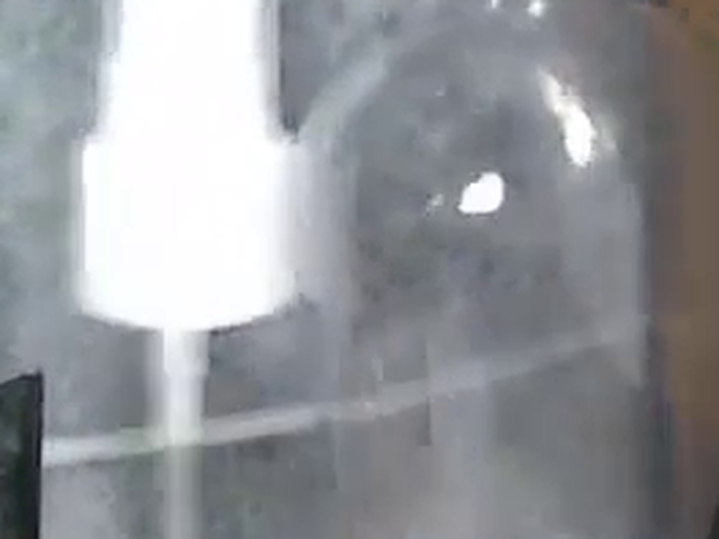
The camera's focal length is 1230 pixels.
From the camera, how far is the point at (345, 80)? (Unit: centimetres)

13 centimetres from the camera.

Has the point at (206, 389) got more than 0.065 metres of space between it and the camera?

Yes.

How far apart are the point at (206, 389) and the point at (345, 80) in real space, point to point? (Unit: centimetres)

Straight line: 4 centimetres.

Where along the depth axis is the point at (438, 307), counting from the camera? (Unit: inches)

About 6 inches from the camera.

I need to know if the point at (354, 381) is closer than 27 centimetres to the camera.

Yes.

